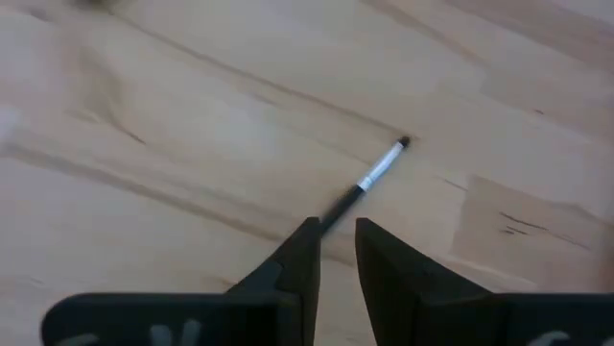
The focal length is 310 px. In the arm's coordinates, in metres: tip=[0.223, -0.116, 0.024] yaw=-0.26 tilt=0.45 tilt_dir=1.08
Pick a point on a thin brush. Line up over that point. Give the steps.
Thin brush: at (369, 180)
Where the gripper would land: (320, 219)
Offset right in the image ≈ 0.025 m
Offset up in the image ≈ 0.019 m
Image right, in the arm's axes = (cos(yaw), sin(yaw)) = (cos(-0.26), sin(-0.26)) = (0.966, -0.257)
Image up, in the arm's axes = (-sin(yaw), cos(yaw)) = (0.257, 0.966)
Move = offset right × image right + offset up × image up = 0.025 × (0.966, -0.257) + 0.019 × (0.257, 0.966) = (0.029, 0.012) m
Target = tip + move = (0.223, -0.116) + (0.029, 0.012) = (0.252, -0.104) m
Distance to move = √(0.029² + 0.012²) = 0.031 m
Lined up before the move (within 0.02 m)? 0.031 ≥ 0.02, so no
